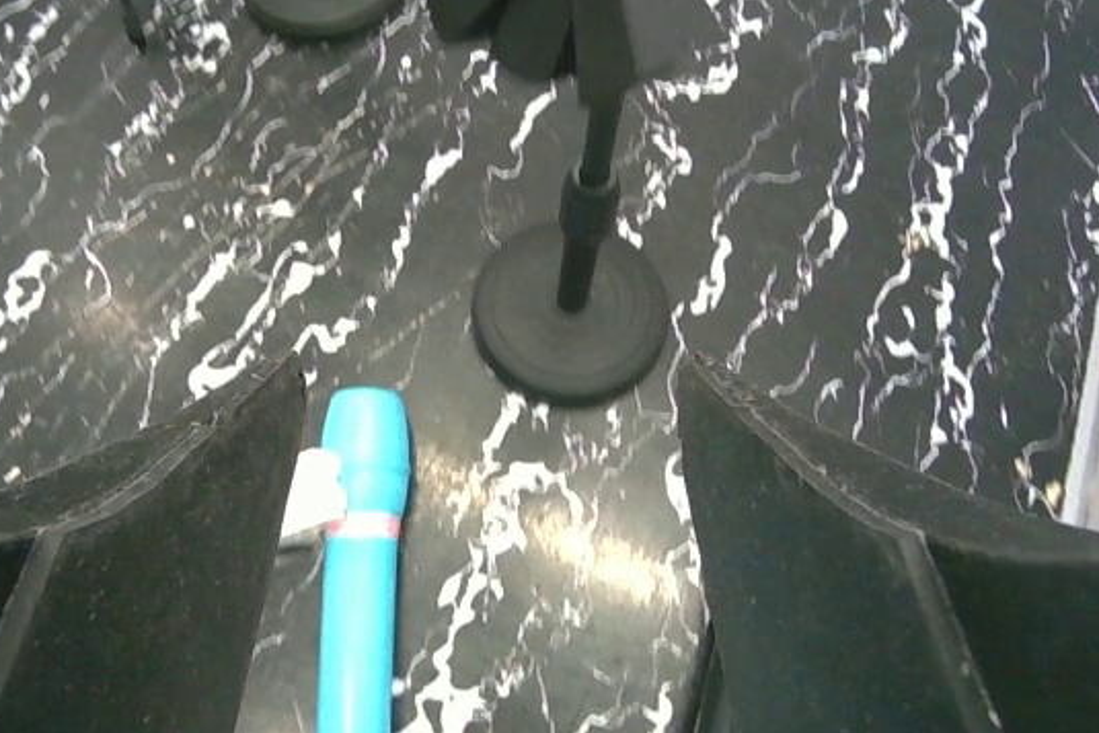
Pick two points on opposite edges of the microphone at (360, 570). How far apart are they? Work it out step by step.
Real size ≈ 3.4 cm
Edges: (323, 569), (397, 571)
Size in pixels = sqrt((397 - 323)^2 + (571 - 569)^2) = 74 px
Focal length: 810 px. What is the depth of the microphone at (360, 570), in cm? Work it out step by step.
Distance from the camera = focal length * real size / size in pixels = 810 * 3.4 / 74 = 37.2 cm
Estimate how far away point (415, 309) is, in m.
0.461
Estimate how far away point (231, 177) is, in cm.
49.9
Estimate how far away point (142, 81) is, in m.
0.531
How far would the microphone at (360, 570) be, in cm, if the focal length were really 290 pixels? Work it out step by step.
Distance from the camera = focal length * real size / size in pixels = 290 * 3.4 / 74 = 13.3 cm
